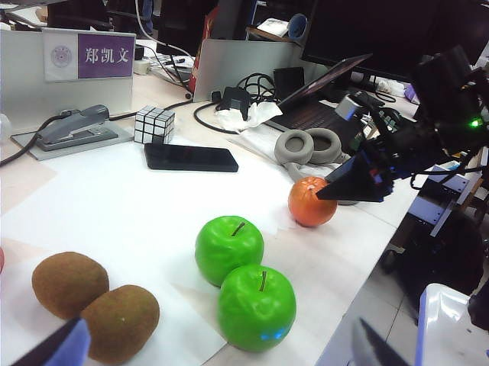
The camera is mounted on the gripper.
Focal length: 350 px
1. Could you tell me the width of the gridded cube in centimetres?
7.2 cm
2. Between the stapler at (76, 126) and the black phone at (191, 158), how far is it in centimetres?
19.7 cm
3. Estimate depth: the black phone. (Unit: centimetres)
63.8 cm
